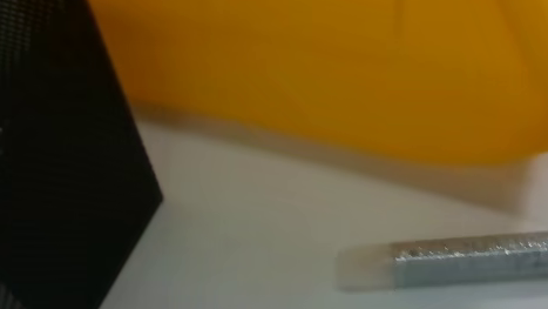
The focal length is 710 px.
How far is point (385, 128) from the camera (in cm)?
26.2
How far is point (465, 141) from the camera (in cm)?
25.3
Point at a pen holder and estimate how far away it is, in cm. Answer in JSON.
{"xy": [15, 214], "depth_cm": 20.2}
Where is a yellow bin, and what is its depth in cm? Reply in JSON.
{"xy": [331, 37], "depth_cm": 22.8}
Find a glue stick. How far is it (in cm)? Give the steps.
Position in the image: (484, 260)
Edges: (472, 237), (476, 285)
Size in pixels = sqrt((476 - 472)**2 + (285 - 237)**2) = 48 px
Actual size ~ 1.7 cm
Distance from the camera = focal length * actual size / size in pixels = 710 * 1.7 / 48 = 25.1 cm
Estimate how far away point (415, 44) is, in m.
0.22
